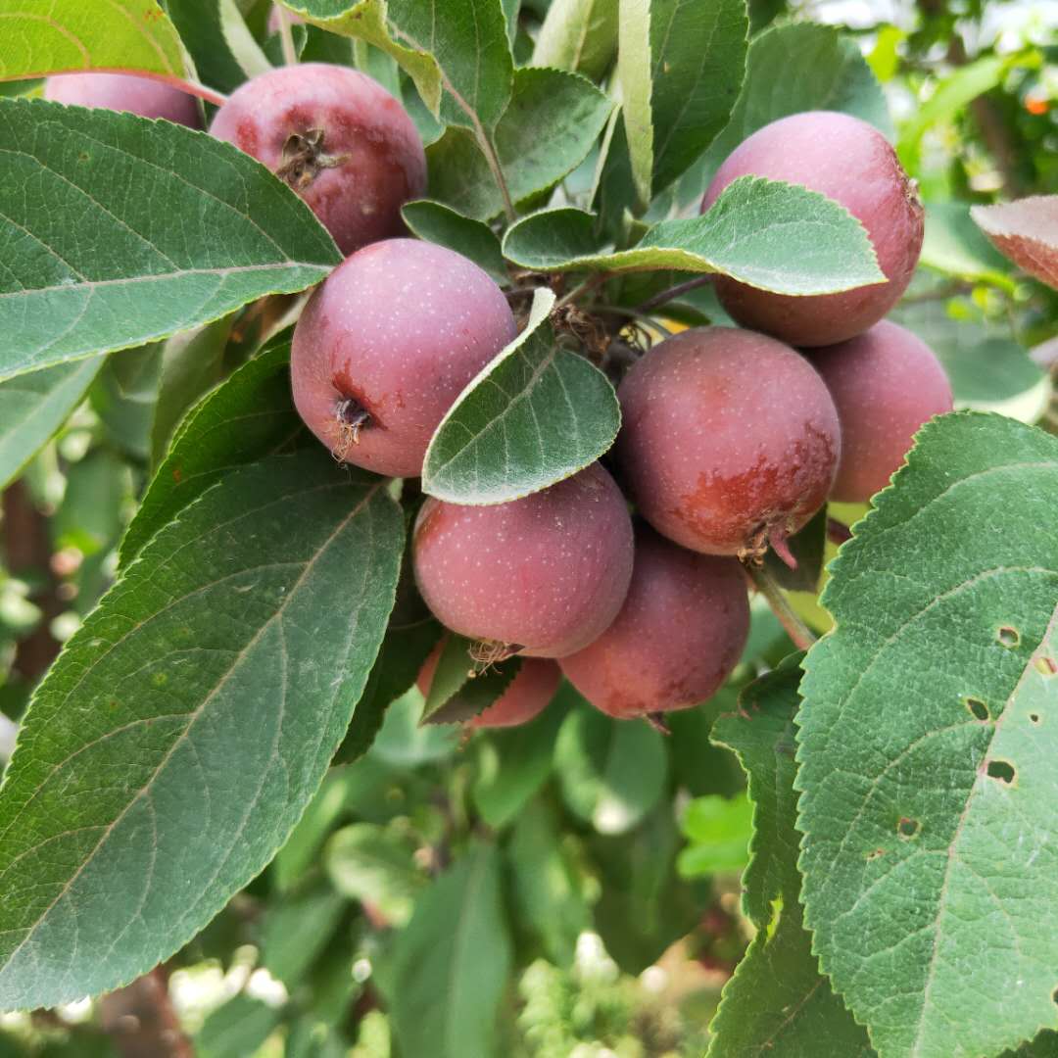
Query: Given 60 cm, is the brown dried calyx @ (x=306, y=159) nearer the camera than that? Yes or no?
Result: Yes
